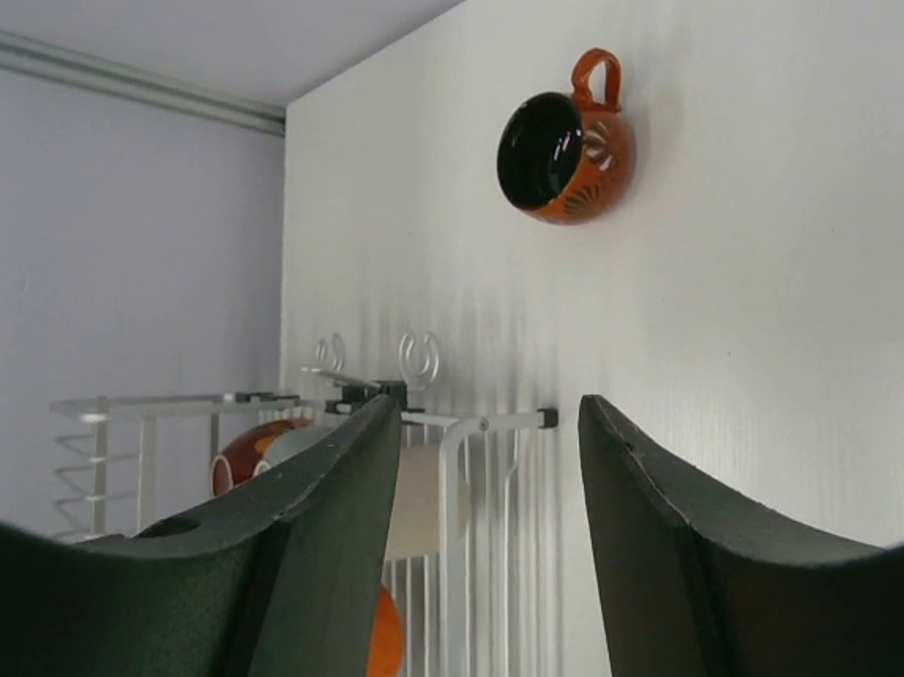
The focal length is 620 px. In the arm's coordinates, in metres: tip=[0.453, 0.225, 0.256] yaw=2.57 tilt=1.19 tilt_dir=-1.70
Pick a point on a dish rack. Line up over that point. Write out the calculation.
Dish rack: pixel (477, 602)
Going straight down, the gripper lands at: (828, 405)
Gap right in the picture ≈ -0.274 m
Gap up in the picture ≈ -0.157 m
Picture right, in the arm's axes = (cos(yaw), sin(yaw)) = (cos(2.57), sin(2.57)) = (-0.841, 0.541)
Picture up, in the arm's axes = (-sin(yaw), cos(yaw)) = (-0.541, -0.841)
Move = gap right × picture right + gap up × picture up = -0.274 × (-0.841, 0.541) + (-0.157) × (-0.541, -0.841) = (0.315, -0.016) m
New position = tip + move = (0.453, 0.225) + (0.315, -0.016) = (0.768, 0.209) m
Distance to move = √(0.315² + (-0.016)²) = 0.315 m
Lined up already (within 0.02 m)? 0.315 ≥ 0.02, so no
